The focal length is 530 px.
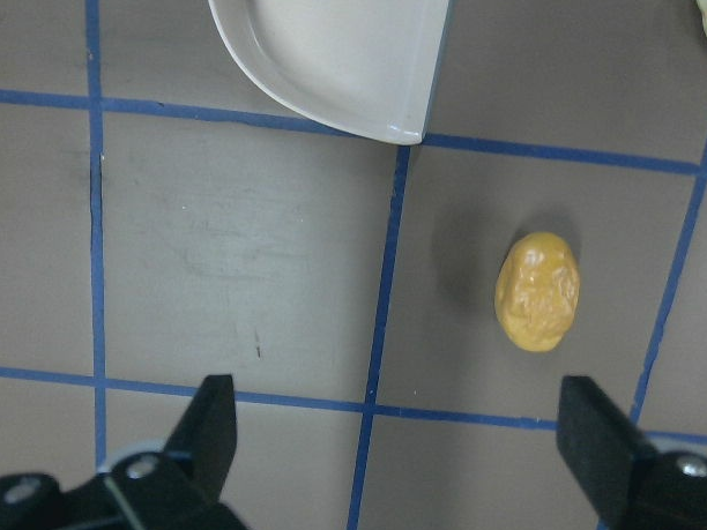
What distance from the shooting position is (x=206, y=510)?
0.283 ft

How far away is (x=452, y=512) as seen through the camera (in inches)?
18.86

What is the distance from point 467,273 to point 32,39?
379mm

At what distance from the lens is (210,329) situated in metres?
0.443

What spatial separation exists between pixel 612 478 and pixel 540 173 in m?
0.349

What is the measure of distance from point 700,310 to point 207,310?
415 mm

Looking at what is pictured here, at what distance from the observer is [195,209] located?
1.394ft

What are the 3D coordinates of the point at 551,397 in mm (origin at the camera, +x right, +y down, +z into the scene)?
(171, 115, 461)

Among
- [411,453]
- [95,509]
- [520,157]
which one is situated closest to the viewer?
[95,509]

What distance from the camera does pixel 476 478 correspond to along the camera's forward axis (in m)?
0.474

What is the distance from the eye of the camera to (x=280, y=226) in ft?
1.407

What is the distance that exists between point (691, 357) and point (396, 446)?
265mm

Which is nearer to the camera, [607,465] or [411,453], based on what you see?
[607,465]

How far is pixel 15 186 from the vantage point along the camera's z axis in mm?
417

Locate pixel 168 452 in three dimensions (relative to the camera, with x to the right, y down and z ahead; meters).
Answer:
(-0.037, 0.037, 0.105)

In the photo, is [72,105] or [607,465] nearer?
[607,465]

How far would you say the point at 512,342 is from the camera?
45.1cm

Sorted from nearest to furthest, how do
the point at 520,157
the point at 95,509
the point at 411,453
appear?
the point at 95,509
the point at 520,157
the point at 411,453

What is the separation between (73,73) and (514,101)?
13.32 inches

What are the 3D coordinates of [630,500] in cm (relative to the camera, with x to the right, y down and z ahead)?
(5.5, 4.7, 10.6)

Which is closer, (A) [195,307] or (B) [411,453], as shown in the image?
(A) [195,307]

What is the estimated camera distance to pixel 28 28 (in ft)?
1.302

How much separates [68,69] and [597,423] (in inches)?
17.02
